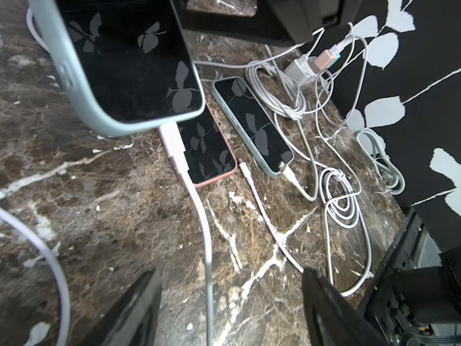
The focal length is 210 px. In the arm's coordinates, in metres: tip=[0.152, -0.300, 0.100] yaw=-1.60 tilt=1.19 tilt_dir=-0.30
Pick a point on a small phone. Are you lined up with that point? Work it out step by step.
Small phone: at (234, 97)
Going straight down, the gripper lands at: (162, 296)
Error right in the image ≈ 0.056 m
Error up in the image ≈ 0.234 m
Image right, in the arm's axes = (cos(yaw), sin(yaw)) = (cos(-1.60), sin(-1.60)) = (-0.029, -1.000)
Image up, in the arm's axes = (-sin(yaw), cos(yaw)) = (1.000, -0.029)
Move = error right × image right + error up × image up = 0.056 × (-0.029, -1.000) + 0.234 × (1.000, -0.029) = (0.232, -0.063) m
Goal = tip + move = (0.152, -0.300) + (0.232, -0.063) = (0.384, -0.363) m
Distance to move = √(0.232² + (-0.063)²) = 0.240 m
Lined up (within 0.02 m)? 0.240 ≥ 0.02, so no
